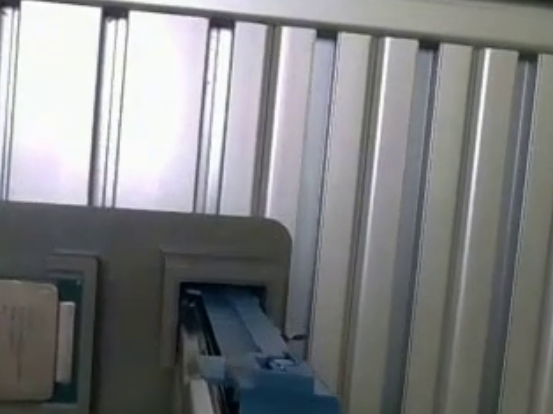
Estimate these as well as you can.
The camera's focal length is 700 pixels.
Estimate the distance that separates the spot at pixel column 90, row 145 and the small square silver chip near column 0, row 339. -> My estimate is 7.6 cm.
Estimate the distance that separates the spot at pixel column 46, row 9 and the spot at pixel column 460, row 217. -> My estimate is 17.5 cm.
Estimate the distance that separates the spot at pixel column 365, row 374 and the spot at pixel column 87, row 288. -> My estimate is 11.3 cm.
Estimate the distance that separates the spot at pixel column 178, row 87 and the spot at pixel column 85, row 55. -> My estimate is 3.6 cm.
What's the camera-distance offset of the spot at pixel column 460, row 217 beyond the small square silver chip near column 0, row 339? -> That's about 5.4 cm.
Report the depth value at the spot at pixel column 46, row 9. -> The spot at pixel column 46, row 9 sits about 24.7 cm away.
Is the spot at pixel column 178, row 87 in excess of 20 cm from the lens? True or false? -> True
distance camera the spot at pixel column 90, row 145 -> It's roughly 25.1 cm from the lens.
